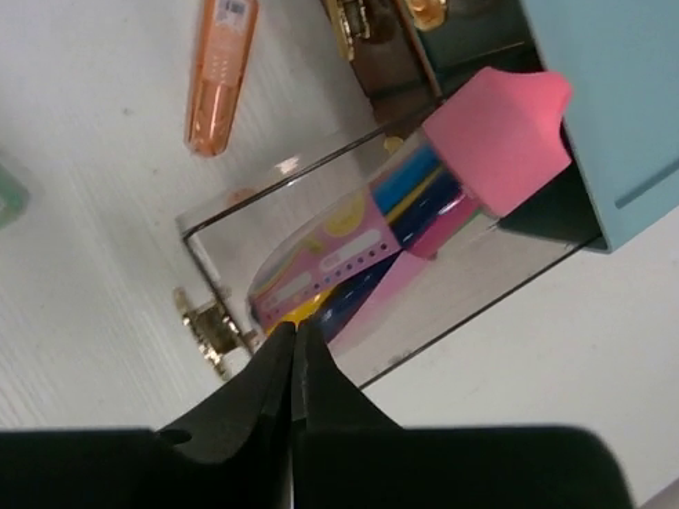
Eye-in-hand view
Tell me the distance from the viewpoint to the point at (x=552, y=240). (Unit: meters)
0.239 m.
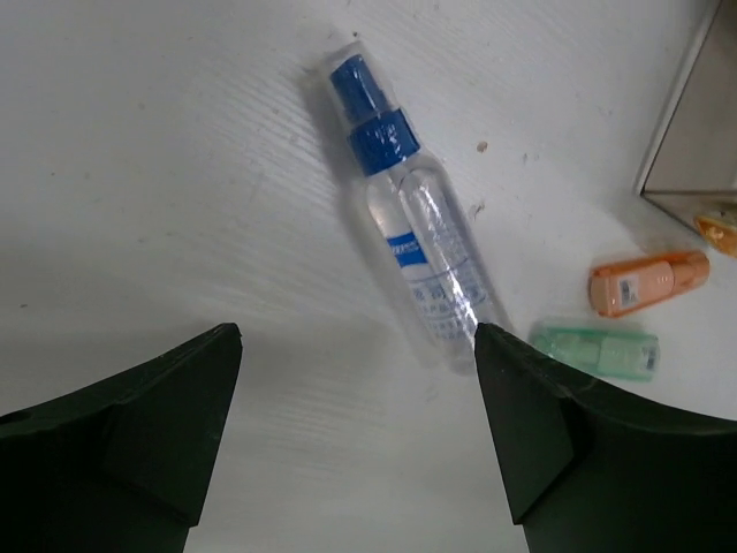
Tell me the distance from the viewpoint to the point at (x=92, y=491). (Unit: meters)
0.072 m.
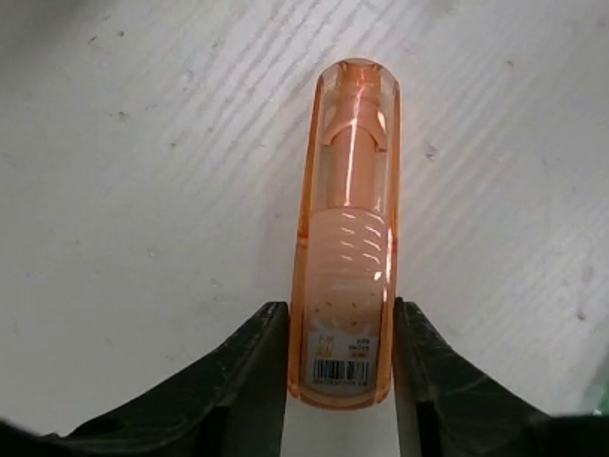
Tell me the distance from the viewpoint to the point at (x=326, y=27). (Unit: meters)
0.158 m.
